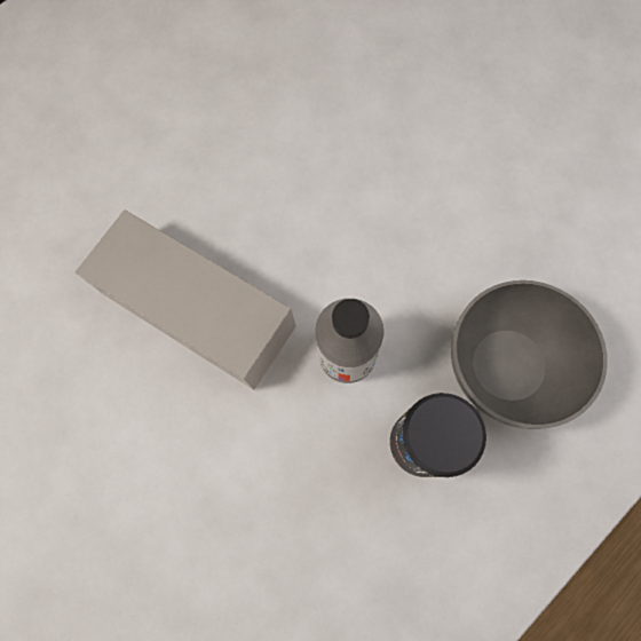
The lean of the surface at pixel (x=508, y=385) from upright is 90 degrees.
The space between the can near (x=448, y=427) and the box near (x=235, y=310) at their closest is 5.5 inches.
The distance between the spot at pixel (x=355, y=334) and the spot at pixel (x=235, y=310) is 5.6 inches.
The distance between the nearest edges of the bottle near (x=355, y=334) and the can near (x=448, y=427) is 2.1 inches.
